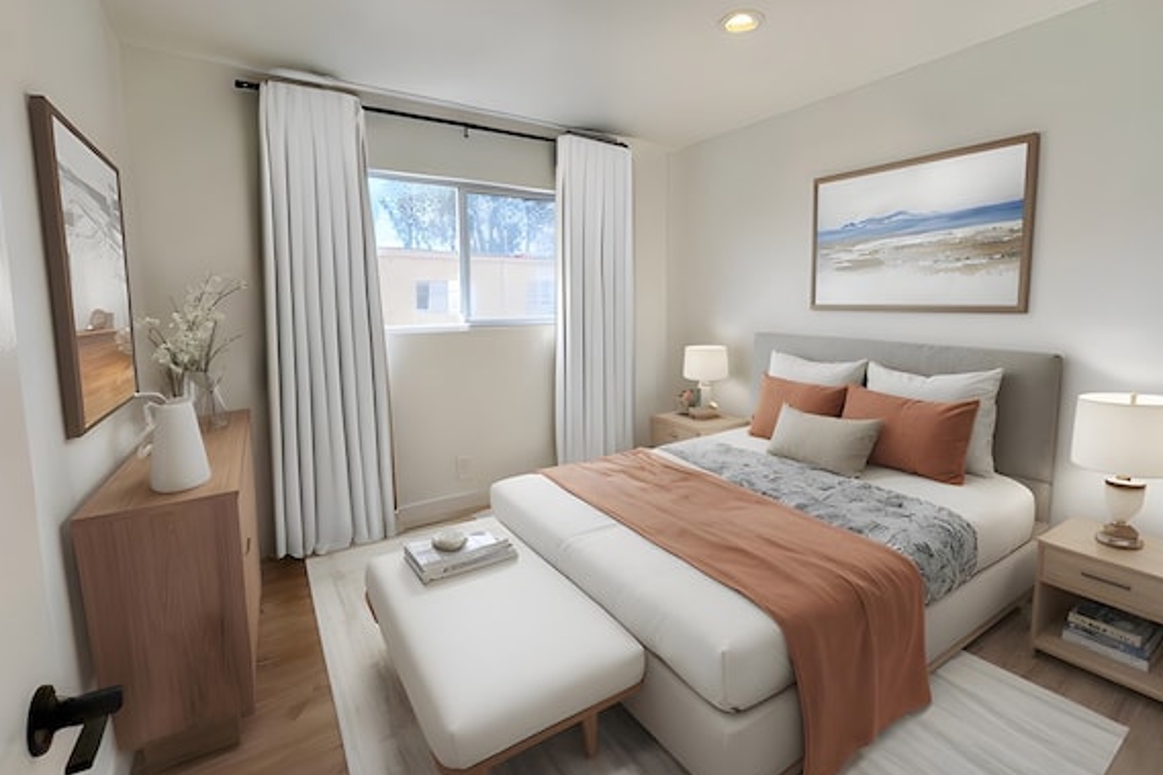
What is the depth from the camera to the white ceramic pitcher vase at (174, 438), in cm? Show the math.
Edge pixels: (173, 397), (180, 493)
Real span across the view ≈ 28.5 cm
Span in the image = √((180 − 173)² + (493 − 397)²) = 96 px
Focal length ≈ 540 px
Depth = focal length × real span ÷ span in the image = 540 × 28.5 ÷ 96 = 160.3 cm
